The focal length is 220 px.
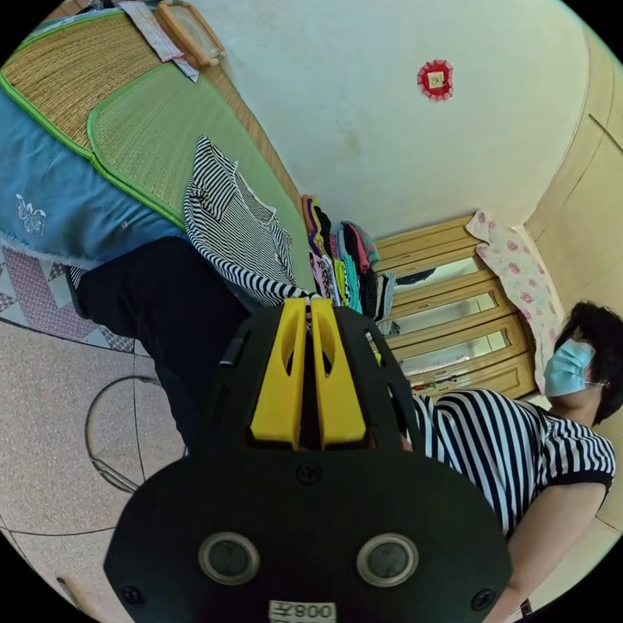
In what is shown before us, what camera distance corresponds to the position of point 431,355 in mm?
1737

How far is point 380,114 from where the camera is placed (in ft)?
3.094

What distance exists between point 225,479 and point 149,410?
0.901 m

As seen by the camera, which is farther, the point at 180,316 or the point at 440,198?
the point at 440,198

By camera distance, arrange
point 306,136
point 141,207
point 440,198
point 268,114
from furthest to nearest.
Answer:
point 440,198, point 306,136, point 268,114, point 141,207

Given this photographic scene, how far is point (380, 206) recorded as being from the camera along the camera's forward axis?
1742mm

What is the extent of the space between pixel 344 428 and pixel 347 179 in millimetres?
1716

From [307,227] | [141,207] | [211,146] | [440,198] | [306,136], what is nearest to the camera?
[141,207]

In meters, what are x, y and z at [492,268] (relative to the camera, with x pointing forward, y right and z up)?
(1.614, 1.692, 0.389)

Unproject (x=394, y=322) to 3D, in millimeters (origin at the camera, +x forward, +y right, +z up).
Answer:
(1946, 766, -99)

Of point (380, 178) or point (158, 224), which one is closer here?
point (158, 224)

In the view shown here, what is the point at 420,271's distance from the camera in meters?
1.904

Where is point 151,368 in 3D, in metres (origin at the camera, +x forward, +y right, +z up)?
(0.705, -0.626, -0.225)

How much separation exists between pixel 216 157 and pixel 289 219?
62.2 centimetres

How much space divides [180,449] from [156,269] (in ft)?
2.690

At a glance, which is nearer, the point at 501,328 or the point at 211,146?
the point at 211,146

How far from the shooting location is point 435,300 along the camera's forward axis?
1820 millimetres

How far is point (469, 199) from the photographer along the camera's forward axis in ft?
5.469

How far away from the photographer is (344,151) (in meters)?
1.190

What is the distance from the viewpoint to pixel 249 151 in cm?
75.9

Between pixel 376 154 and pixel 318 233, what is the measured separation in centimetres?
69.6

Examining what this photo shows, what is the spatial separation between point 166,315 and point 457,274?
2267mm

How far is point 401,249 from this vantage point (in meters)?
2.018
